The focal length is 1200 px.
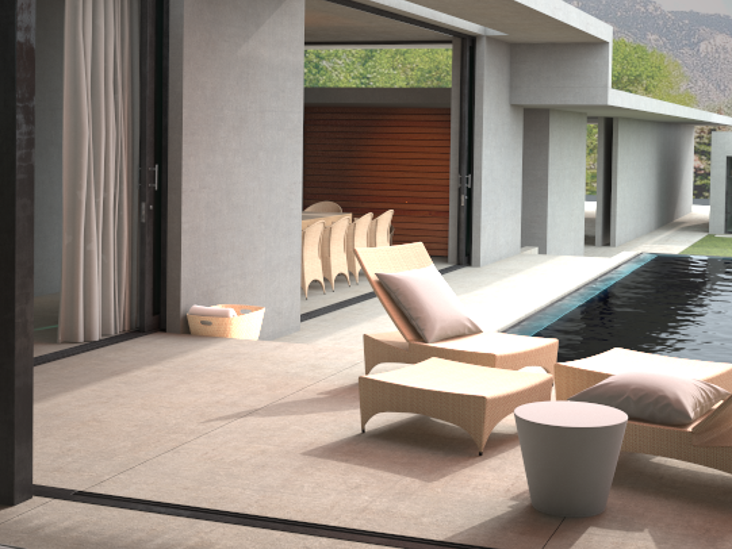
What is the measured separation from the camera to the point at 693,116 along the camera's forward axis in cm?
2786

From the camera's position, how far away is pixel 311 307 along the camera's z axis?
41.4 feet

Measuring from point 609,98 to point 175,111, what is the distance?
32.6 feet

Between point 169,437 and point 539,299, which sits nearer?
point 169,437

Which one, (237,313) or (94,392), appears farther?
(237,313)

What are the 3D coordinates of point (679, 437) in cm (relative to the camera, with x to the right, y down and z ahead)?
(137, 71, 524)

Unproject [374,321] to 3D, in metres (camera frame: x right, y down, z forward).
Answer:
(0.08, 0.46, 11.94)

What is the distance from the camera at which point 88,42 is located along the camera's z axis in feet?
28.1

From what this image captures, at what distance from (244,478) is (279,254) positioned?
17.9ft

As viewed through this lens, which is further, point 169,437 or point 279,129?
point 279,129

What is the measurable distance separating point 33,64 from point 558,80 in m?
13.6

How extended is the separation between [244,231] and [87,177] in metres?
1.81

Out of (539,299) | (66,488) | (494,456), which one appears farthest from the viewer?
(539,299)

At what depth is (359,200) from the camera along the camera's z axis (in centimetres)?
2233

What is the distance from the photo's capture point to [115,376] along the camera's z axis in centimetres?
765

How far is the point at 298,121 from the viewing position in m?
11.0

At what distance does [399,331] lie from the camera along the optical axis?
7.40 m

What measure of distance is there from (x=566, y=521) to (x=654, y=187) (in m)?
28.9

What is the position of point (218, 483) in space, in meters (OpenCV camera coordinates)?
(-0.65, 0.92, 5.38)

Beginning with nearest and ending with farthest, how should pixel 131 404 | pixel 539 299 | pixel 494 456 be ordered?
pixel 494 456, pixel 131 404, pixel 539 299

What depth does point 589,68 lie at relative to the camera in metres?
17.5

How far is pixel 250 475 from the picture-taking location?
5.52 m

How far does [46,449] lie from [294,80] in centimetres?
567
